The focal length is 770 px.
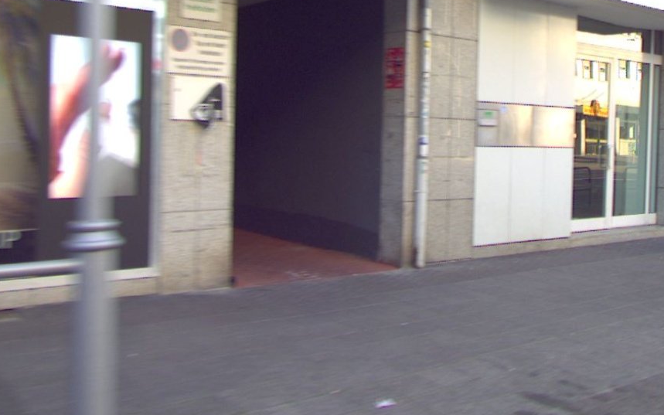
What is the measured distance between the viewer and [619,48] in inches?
415

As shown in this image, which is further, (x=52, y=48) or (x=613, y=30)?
(x=613, y=30)

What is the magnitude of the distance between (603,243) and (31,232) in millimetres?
6981

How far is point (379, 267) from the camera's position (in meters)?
7.98

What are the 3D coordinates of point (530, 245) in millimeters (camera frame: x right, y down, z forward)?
(2423, 447, 9258)

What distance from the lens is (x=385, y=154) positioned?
8.25m

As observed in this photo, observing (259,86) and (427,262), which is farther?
(259,86)

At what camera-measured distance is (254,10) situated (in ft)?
33.9

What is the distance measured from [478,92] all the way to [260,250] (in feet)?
9.95

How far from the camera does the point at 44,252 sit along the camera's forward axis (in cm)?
595

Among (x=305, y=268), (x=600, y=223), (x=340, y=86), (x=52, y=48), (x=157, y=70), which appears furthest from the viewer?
(x=600, y=223)

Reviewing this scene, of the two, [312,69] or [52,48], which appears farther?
[312,69]

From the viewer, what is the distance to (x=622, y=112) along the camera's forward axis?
1209 centimetres

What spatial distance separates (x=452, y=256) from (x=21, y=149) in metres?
4.50

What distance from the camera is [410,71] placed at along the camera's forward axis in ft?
26.1

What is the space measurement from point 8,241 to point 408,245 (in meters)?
3.88

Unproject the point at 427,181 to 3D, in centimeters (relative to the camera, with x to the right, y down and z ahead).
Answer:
(101, -27, 804)

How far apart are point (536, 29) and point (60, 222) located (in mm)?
5856

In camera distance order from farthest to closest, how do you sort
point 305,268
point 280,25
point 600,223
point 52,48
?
point 600,223 > point 280,25 > point 305,268 > point 52,48

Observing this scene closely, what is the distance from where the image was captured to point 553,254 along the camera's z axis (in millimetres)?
9015

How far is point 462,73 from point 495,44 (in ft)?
2.05

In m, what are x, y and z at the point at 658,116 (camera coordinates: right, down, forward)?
(5.01, -1.33, 11.36)

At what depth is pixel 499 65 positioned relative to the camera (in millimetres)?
8699
